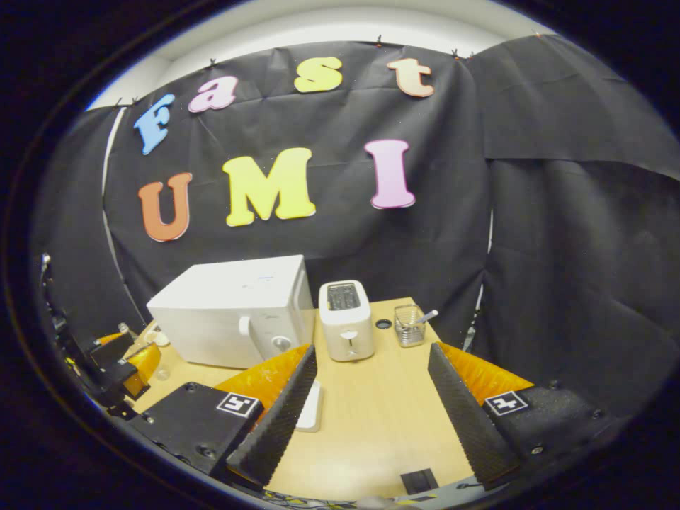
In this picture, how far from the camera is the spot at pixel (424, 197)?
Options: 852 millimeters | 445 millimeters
852 millimeters
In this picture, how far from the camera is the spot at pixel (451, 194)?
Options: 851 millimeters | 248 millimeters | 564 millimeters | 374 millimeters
851 millimeters
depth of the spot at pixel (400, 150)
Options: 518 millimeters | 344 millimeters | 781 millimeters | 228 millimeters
781 millimeters
